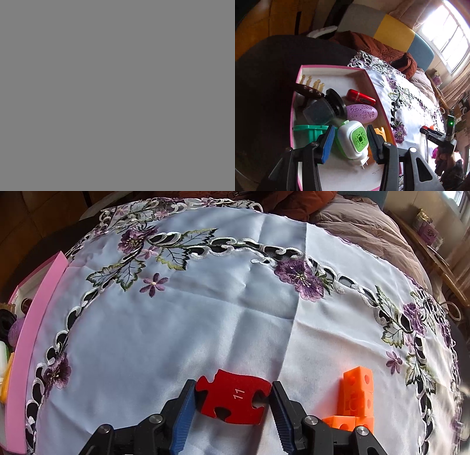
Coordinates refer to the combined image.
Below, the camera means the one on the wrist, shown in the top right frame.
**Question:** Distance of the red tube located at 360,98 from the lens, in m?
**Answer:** Roughly 0.201 metres.

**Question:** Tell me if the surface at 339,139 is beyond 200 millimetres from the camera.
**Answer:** no

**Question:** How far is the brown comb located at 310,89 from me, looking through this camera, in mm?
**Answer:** It's 137 millimetres away.

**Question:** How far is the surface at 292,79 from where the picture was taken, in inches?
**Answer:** Around 8.0 inches.

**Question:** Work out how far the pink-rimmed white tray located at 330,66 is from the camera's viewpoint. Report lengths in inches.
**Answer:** Depth: 9.0 inches.

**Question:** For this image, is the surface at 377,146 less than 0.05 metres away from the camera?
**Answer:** no

